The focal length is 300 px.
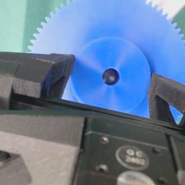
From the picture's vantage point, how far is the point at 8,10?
0.900 feet

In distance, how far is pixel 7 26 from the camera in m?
0.27

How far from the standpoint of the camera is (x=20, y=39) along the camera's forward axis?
0.27 meters

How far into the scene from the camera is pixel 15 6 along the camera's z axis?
27.5 cm
